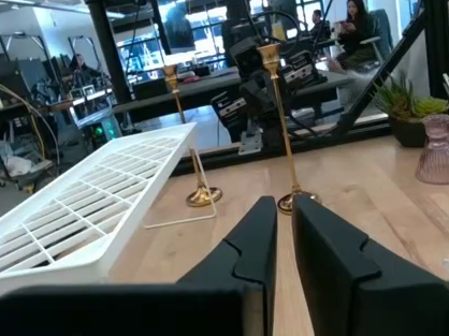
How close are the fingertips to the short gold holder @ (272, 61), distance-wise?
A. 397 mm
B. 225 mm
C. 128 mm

A

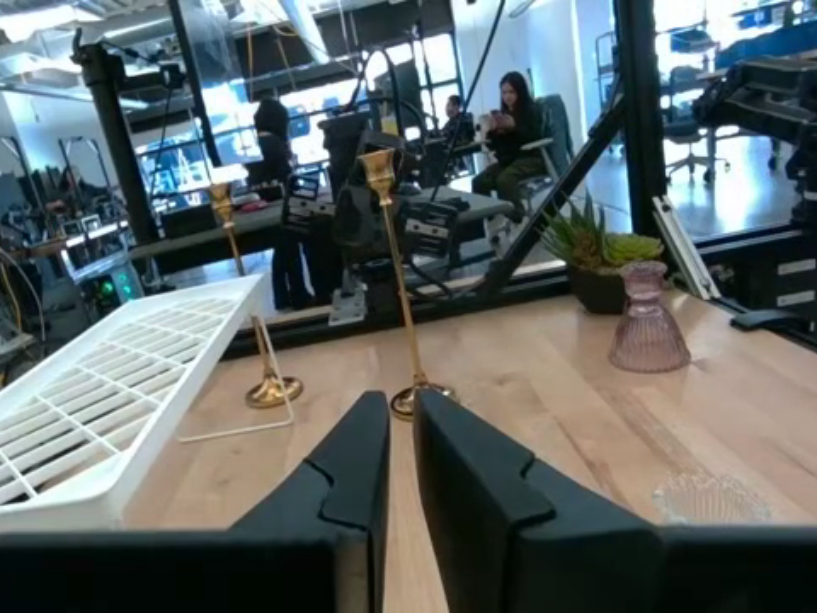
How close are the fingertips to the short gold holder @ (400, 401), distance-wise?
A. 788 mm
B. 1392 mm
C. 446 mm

C

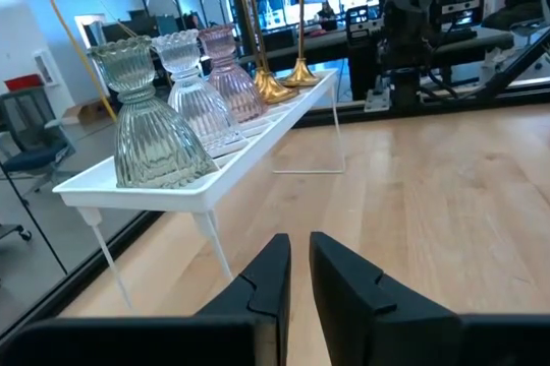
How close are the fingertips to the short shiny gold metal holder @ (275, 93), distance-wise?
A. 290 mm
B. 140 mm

A

